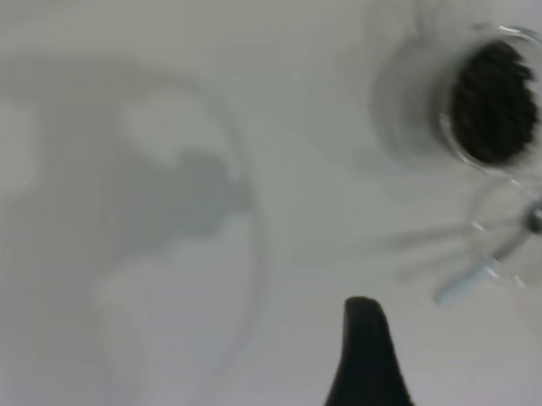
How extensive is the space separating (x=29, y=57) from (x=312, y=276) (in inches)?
9.25

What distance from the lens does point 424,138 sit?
0.408 metres

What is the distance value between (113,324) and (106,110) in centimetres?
14.2

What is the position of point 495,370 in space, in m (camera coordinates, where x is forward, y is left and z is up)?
(0.446, -0.182, -0.136)

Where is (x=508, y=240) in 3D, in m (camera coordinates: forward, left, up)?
(0.434, -0.187, -0.029)

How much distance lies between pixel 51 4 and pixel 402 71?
236mm

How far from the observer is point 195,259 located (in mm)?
380

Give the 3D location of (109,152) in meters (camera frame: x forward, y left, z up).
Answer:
(0.358, 0.104, 0.033)

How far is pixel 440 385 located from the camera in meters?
0.436

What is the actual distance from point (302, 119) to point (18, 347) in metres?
0.241

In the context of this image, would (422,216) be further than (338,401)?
Yes

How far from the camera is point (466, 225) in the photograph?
42.5 centimetres

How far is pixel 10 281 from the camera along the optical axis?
0.354m

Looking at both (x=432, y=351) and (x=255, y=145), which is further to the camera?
(x=432, y=351)

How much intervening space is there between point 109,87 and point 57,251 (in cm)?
11.0

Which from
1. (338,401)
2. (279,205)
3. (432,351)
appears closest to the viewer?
(338,401)

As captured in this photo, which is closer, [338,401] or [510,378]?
[338,401]

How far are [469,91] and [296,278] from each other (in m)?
0.172

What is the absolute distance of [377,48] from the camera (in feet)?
1.292

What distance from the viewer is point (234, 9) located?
368mm

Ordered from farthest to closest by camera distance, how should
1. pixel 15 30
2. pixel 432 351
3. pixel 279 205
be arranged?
pixel 432 351 → pixel 279 205 → pixel 15 30

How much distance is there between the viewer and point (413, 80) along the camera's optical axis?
40.1 cm

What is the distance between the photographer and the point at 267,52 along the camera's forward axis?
1.233ft
